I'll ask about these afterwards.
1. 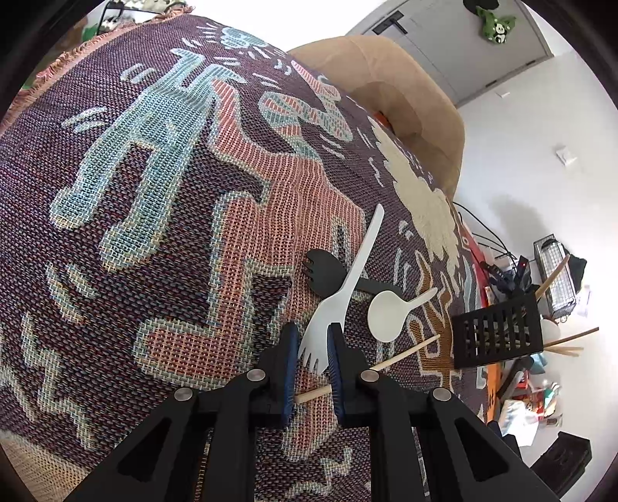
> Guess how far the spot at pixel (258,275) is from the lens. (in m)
0.13 m or so.
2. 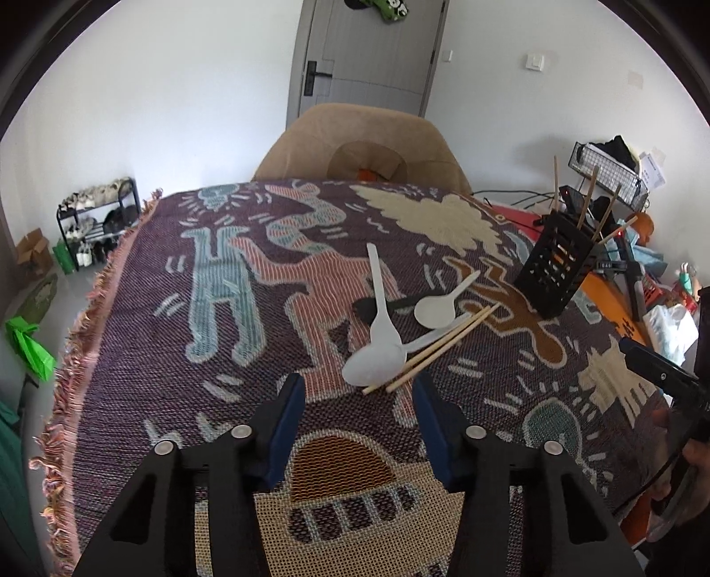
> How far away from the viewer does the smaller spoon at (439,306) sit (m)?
0.26 m or so.
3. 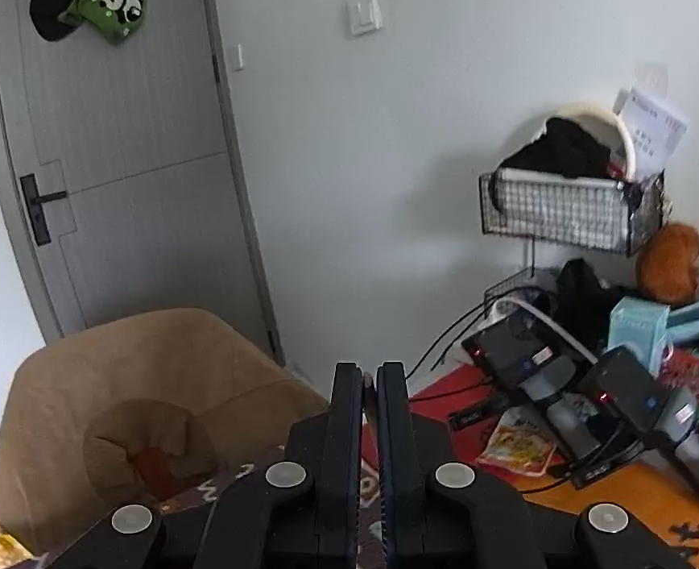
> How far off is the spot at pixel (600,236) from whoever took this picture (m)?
Maybe 0.60 m.
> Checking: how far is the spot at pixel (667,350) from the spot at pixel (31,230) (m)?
I'd say 1.71 m.
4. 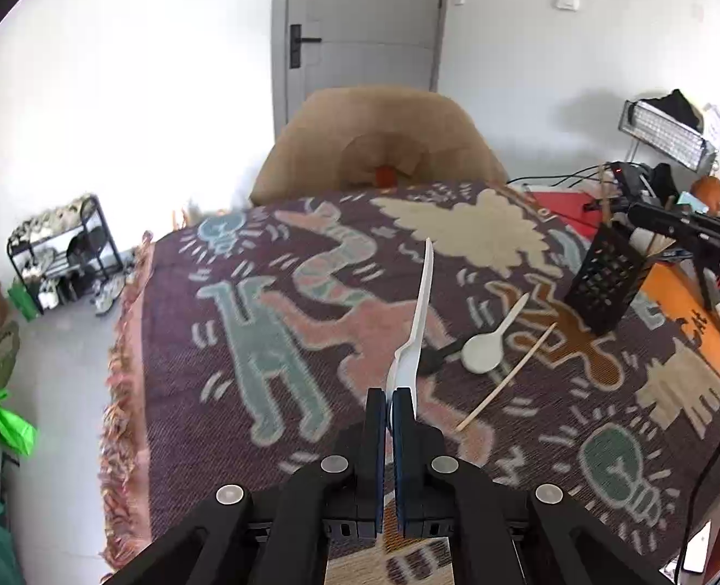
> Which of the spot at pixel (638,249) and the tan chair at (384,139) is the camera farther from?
It's the tan chair at (384,139).
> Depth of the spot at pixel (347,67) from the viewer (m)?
About 1.43 m from the camera.
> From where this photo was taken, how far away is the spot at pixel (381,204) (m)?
Looks like 0.55 m.
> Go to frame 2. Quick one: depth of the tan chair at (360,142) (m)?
I'd say 0.64 m.
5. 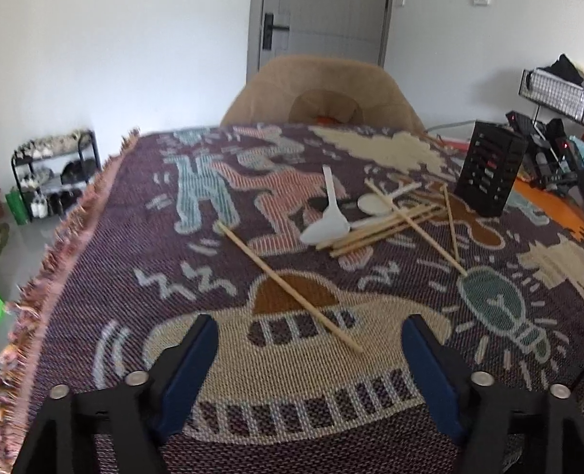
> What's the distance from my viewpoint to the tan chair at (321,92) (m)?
I'd say 0.79 m.
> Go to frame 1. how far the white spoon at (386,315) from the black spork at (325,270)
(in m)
Just about 0.06 m.
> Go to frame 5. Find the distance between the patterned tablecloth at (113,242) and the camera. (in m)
Roughly 0.27 m from the viewpoint.
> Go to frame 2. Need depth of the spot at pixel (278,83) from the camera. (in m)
It's about 1.11 m away.
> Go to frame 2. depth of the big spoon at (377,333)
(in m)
The big spoon at (377,333) sits about 0.23 m away.
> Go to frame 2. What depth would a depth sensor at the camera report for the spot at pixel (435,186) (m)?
That's 0.65 m.
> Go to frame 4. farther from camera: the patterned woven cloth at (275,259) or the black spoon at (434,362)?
The patterned woven cloth is farther.
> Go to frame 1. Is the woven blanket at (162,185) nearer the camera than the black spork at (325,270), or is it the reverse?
The woven blanket is nearer.
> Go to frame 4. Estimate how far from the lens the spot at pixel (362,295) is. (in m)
Its depth is about 0.38 m.
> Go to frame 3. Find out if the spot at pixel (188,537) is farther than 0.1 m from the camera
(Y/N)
N
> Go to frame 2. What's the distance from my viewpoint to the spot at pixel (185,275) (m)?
0.25 m from the camera.
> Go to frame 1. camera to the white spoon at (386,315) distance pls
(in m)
Somewhere near 0.17 m.
